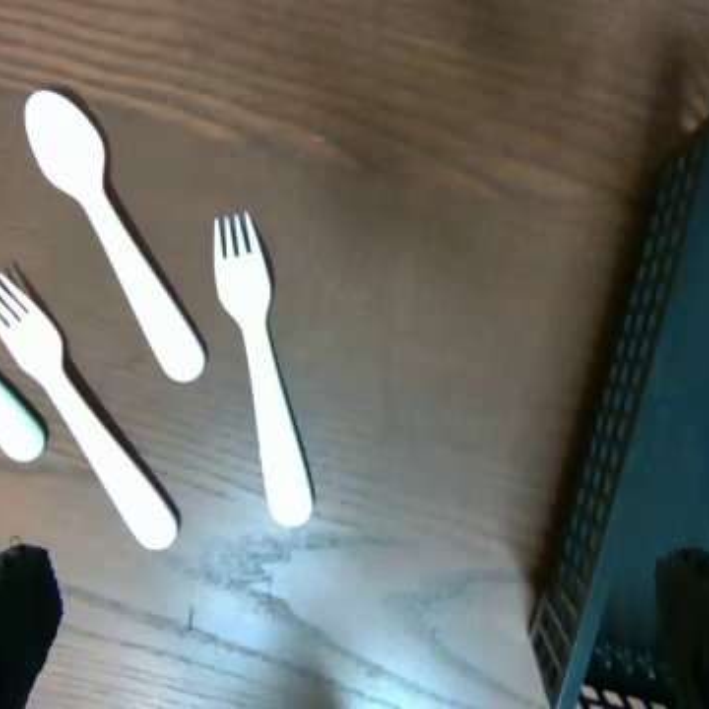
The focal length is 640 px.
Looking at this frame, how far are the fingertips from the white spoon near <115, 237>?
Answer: Around 27.4 centimetres to the white spoon near <115, 237>.
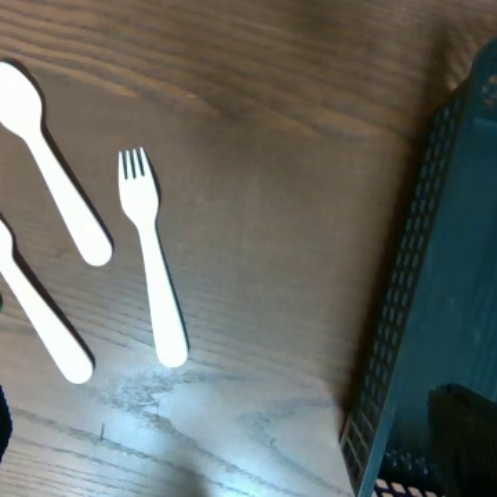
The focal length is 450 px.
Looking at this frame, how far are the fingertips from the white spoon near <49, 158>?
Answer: Around 27.6 centimetres to the white spoon near <49, 158>.
